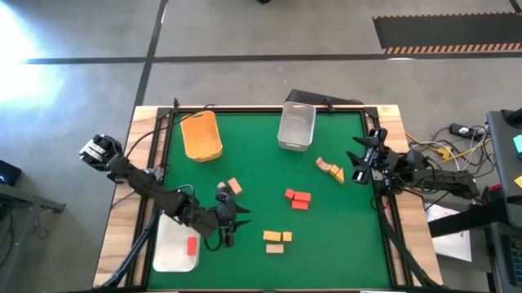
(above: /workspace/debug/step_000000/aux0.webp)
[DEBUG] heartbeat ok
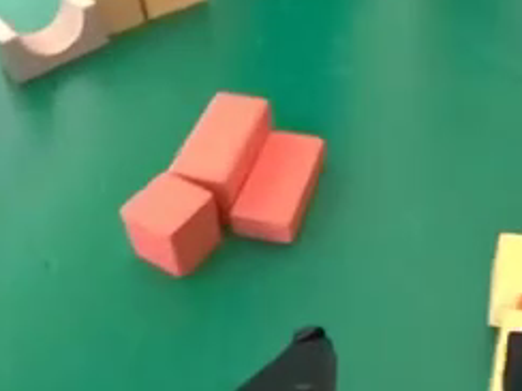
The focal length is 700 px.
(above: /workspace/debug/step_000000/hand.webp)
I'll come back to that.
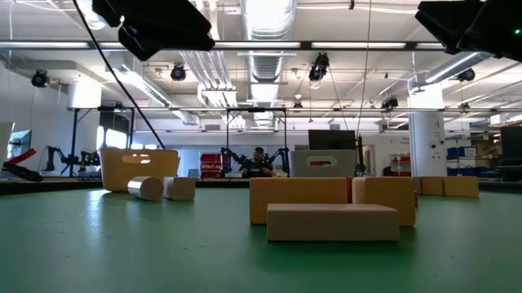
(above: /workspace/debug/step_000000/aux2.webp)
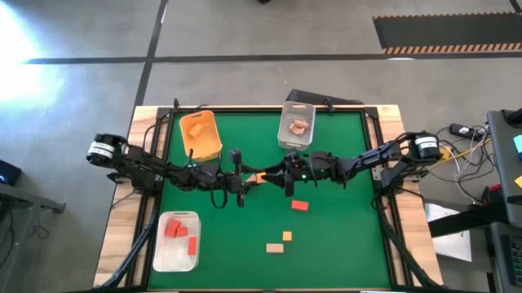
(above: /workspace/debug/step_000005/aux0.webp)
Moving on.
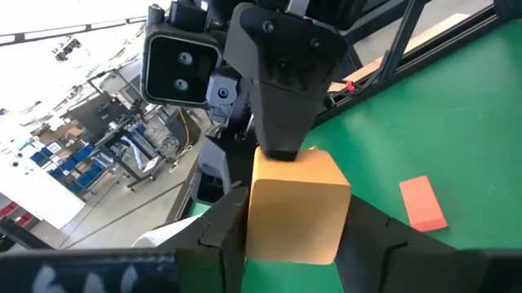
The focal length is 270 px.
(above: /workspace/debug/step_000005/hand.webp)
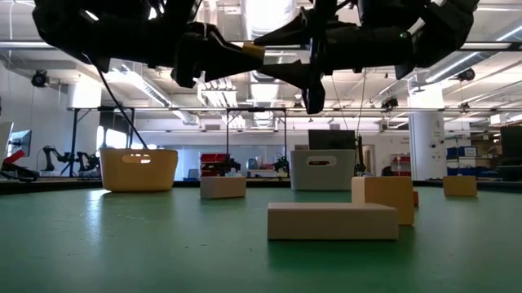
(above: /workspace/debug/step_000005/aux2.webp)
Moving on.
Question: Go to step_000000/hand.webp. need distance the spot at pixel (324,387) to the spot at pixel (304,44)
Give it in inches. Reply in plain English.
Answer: Around 15 in, point to point.

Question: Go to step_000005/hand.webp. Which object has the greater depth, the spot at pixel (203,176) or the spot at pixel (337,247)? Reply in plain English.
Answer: That's the spot at pixel (203,176).

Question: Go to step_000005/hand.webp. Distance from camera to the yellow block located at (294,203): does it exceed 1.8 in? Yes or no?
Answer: Yes.

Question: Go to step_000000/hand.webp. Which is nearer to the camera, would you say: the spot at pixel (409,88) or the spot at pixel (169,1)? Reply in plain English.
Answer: The spot at pixel (409,88), it seems.

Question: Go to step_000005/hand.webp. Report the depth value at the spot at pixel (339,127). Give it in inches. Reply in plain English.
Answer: 20 in from the camera.

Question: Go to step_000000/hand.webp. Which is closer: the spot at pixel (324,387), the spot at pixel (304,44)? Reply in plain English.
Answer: The spot at pixel (324,387) is closer to the camera.

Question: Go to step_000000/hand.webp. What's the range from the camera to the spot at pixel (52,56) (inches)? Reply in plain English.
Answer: Its depth is about 17 in.

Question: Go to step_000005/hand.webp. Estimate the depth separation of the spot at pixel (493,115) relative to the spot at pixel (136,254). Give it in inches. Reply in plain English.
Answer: Approximately 11 in.

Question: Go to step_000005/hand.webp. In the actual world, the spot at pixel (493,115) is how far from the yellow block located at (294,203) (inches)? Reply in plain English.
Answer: Best guess: 14 in.

